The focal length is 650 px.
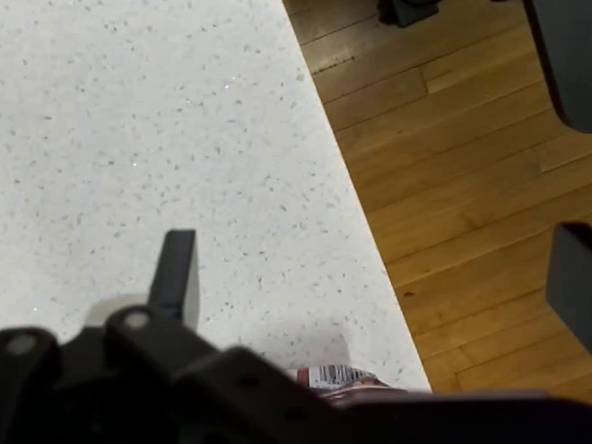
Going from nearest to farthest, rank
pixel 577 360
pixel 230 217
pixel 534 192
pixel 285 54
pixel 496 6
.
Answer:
pixel 285 54
pixel 230 217
pixel 496 6
pixel 534 192
pixel 577 360

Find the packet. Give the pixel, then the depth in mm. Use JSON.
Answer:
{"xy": [339, 377], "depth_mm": 351}

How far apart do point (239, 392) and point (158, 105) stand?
0.27m

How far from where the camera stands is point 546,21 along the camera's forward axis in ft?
1.37

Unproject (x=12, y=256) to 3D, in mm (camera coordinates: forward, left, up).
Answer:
(354, 157, -19)

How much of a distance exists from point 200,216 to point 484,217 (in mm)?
1035

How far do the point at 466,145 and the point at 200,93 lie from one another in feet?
3.26

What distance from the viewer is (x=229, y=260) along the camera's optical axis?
36.8 centimetres

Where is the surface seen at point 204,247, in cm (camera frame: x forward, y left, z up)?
(36.4, 5.1, -1.4)

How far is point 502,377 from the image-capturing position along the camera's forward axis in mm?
1427

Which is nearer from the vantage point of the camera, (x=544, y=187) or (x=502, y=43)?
(x=502, y=43)

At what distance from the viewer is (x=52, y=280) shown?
36.1cm

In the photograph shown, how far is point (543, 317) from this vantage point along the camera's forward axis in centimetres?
139.2

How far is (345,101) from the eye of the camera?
1.19 metres

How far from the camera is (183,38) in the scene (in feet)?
1.07

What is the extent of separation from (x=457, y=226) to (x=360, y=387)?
101.7cm

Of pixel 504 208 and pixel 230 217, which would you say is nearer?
pixel 230 217

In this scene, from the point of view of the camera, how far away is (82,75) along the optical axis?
1.070ft
